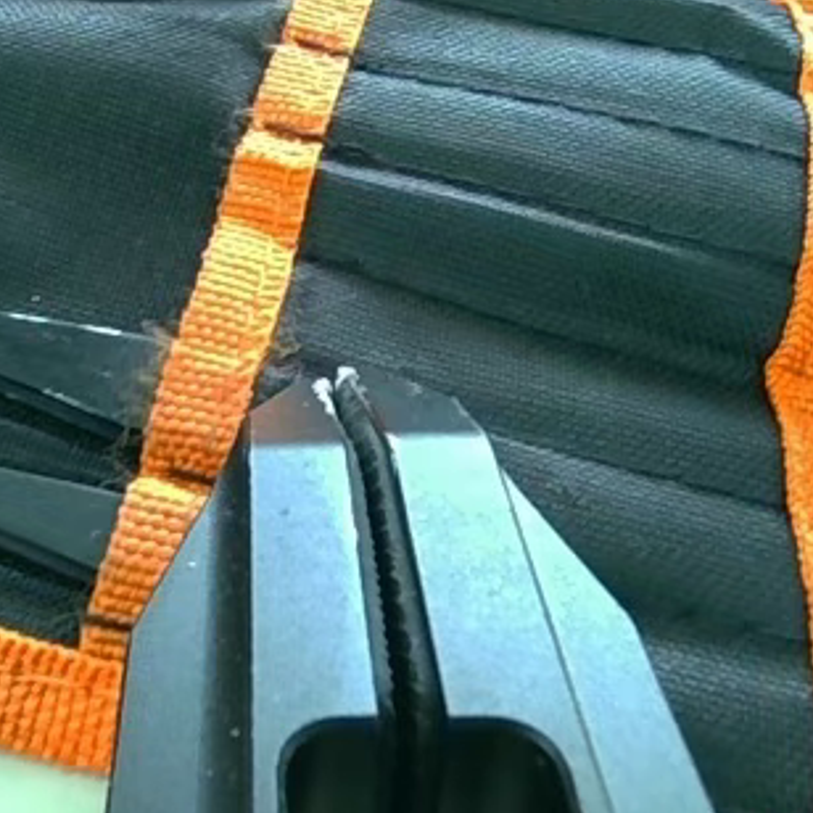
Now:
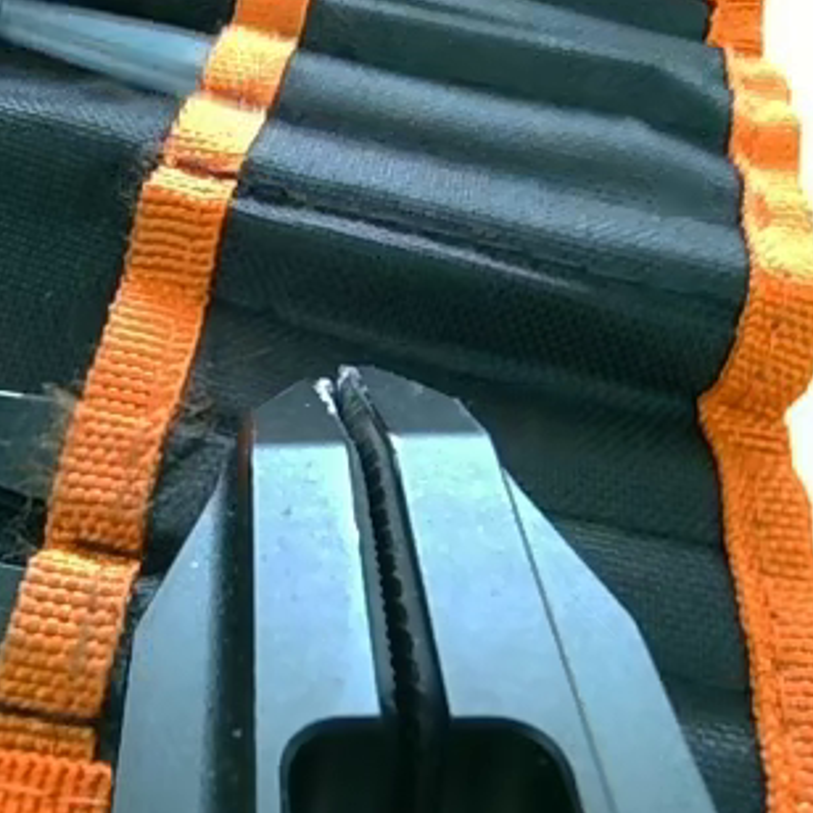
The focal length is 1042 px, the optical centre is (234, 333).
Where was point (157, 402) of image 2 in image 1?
[248, 344]
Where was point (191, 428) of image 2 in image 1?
[280, 370]
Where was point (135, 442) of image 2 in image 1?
[229, 379]
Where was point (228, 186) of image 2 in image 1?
[314, 149]
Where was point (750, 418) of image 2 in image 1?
out of view
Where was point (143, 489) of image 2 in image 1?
[227, 430]
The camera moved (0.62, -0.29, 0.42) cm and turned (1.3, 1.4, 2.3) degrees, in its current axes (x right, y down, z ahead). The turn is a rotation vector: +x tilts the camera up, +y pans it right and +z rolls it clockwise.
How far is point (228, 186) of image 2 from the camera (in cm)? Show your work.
Same point in image 1: (314, 149)
Lens distortion: small
With the camera's turn undone = (314, 149) rotated by (-1.3, -1.4, -2.3) degrees = (281, 171)
Parallax in x = 281 - 228 = 53 px
Pixels from centre = 281 - 234 = 47 px
Depth = (focal length * move right - pixels from centre * move ahead) / parallax = (1042 * 0.62 - 47 * 0.42) / 53 = (646.04 - 19.74) / 53 = 626.3 / 53 = 11.8 cm
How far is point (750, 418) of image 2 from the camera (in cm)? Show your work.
Same point in image 1: out of view, so can't triangulate
Depth by eye ≈ 11.3 cm
